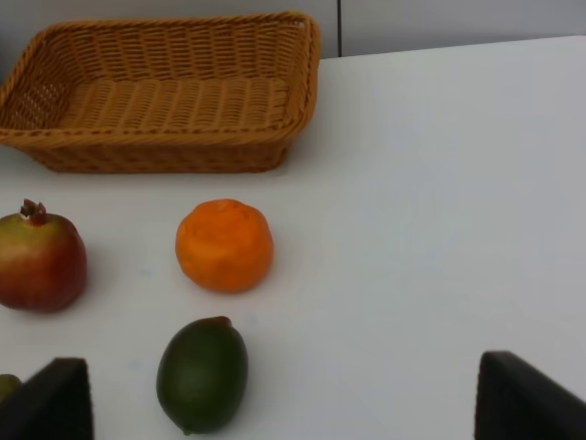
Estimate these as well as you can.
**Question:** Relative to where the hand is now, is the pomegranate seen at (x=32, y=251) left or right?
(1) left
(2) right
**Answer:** (1) left

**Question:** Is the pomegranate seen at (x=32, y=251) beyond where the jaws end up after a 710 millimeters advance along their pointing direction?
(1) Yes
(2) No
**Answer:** (2) No

